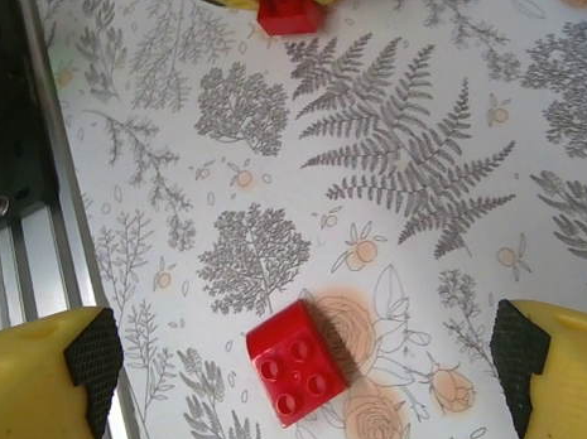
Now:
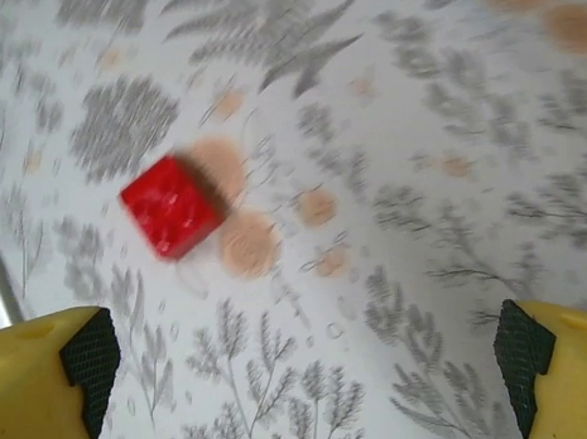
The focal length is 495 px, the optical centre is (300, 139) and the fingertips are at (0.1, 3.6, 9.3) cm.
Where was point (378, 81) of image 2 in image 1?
[529, 254]
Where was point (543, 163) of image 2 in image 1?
out of view
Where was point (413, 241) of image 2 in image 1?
out of view
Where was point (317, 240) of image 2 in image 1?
[451, 430]
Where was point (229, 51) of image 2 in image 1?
[367, 191]
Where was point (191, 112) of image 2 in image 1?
[323, 255]
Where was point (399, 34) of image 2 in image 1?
[560, 200]
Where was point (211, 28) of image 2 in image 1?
[350, 162]
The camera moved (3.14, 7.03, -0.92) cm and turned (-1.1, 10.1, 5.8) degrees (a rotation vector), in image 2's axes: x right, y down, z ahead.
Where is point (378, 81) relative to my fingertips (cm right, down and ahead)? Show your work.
Same point in image 1: (529, 254)
Lens distortion: small
With the camera's turn undone = (529, 254) rotated by (1.1, -10.1, -5.8) degrees = (439, 219)
Disparity in y = 219 - 81 = 138 px
Pixels from centre = 219 - 139 = 80 px
Depth = (focal length · move down - pixels from centre · move ahead) / disparity = (495 · 7.03 - 80 · (-0.92)) / 138 = (3479.85 - (-73.6)) / 138 = 3553.45 / 138 = 25.7 cm
Right of the camera = (x - centre x) · depth / focal length = (378 - 300) · 25.7 / 495 = 4.0 cm
Down from the camera = (y - centre y) · depth / focal length = (81 - 139) · 25.7 / 495 = -3.0 cm
Offset = (right, down, depth) - fingertips = (4.0, -3.0, 25.7) - (0.1, 3.6, 9.3) = (3.9, -6.6, 16.4) cm
Is that point where the fingertips would close? no
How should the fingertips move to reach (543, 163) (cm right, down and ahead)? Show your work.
Same point in image 1: out of view, so can't triangulate
Depth by eye ≈ 23.2 cm
Right of the camera = (x - centre x) · depth / focal length = (543 - 300) · 23.2 / 495 = 11.4 cm
Down from the camera = (y - centre y) · depth / focal length = (163 - 139) · 23.2 / 495 = 1.1 cm
Offset = (right, down, depth) - fingertips = (11.4, 1.1, 23.2) - (0.1, 3.6, 9.3) = (11.3, -2.5, 13.9) cm
Is that point where the fingertips would close? no
